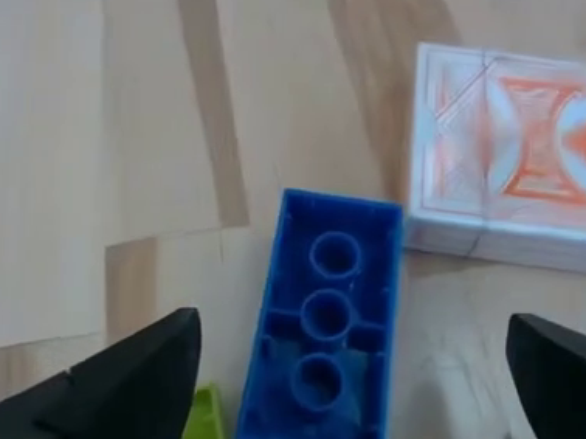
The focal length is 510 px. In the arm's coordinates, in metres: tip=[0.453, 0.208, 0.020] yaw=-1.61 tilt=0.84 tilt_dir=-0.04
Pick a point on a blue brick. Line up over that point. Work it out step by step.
Blue brick: pixel (323, 332)
Going straight down, the gripper lands at: (354, 345)
Error right in the picture ≈ -0.007 m
Error up in the picture ≈ 0.004 m
Picture right, in the arm's axes = (cos(yaw), sin(yaw)) = (cos(-1.61), sin(-1.61)) = (-0.039, -0.999)
Picture up, in the arm's axes = (-sin(yaw), cos(yaw)) = (0.999, -0.039)
Move = error right × picture right + error up × picture up = -0.007 × (-0.039, -0.999) + 0.004 × (0.999, -0.039) = (0.004, 0.007) m
New position = tip + move = (0.453, 0.208) + (0.004, 0.007) = (0.457, 0.215) m
Distance to move = √(0.004² + 0.007²) = 0.008 m
Lined up before moving (within 0.02 m)? 0.008 < 0.02, so yes
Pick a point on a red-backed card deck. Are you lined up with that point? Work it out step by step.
Red-backed card deck: pixel (568, 157)
Going straight down, the gripper lands at: (354, 345)
Error right in the picture ≈ 0.064 m
Error up in the picture ≈ 0.057 m
Picture right, in the arm's axes = (cos(yaw), sin(yaw)) = (cos(-1.61), sin(-1.61)) = (-0.039, -0.999)
Picture up, in the arm's axes = (-sin(yaw), cos(yaw)) = (0.999, -0.039)
Move = error right × picture right + error up × picture up = 0.064 × (-0.039, -0.999) + 0.057 × (0.999, -0.039) = (0.054, -0.066) m
New position = tip + move = (0.453, 0.208) + (0.054, -0.066) = (0.507, 0.142) m
Distance to move = √(0.054² + (-0.066)²) = 0.085 m
Lined up (within 0.02 m)? 0.085 ≥ 0.02, so no
